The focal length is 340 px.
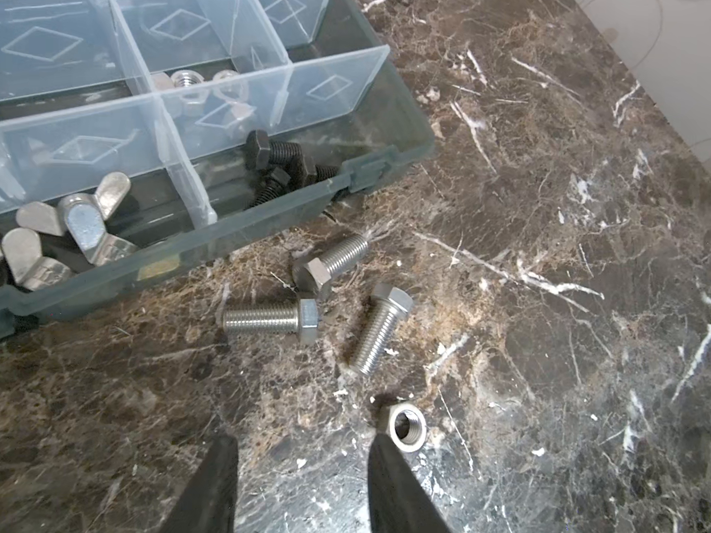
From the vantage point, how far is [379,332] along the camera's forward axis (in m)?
0.204

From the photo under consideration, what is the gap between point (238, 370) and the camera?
0.178 meters

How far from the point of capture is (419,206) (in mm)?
265

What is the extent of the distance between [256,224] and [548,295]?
0.771ft

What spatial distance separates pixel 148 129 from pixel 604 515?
34.7 centimetres

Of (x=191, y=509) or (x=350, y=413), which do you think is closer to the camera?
(x=191, y=509)

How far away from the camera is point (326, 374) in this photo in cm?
19.8

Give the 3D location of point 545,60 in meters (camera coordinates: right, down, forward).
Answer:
(0.198, -0.206, 0.399)

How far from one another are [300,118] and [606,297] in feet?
0.921

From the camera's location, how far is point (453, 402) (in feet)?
0.747

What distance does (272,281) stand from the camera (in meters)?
0.201

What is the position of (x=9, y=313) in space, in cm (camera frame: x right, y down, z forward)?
(-12.8, 1.7, 10.9)

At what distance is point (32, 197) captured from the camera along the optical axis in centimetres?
14.9

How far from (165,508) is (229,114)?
7.38 inches

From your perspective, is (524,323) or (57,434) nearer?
(57,434)

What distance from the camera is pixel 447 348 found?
23.8cm

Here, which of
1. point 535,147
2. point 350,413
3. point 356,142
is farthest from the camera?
point 535,147

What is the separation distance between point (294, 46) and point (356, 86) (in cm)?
7.2

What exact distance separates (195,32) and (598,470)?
37.2 centimetres

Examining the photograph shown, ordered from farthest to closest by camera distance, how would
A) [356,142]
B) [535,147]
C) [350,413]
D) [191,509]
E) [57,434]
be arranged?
1. [535,147]
2. [356,142]
3. [350,413]
4. [57,434]
5. [191,509]

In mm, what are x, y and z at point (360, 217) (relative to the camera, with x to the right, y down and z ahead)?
(1, -32, 241)

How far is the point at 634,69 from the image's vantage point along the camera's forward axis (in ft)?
1.706

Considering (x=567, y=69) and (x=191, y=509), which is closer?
(x=191, y=509)
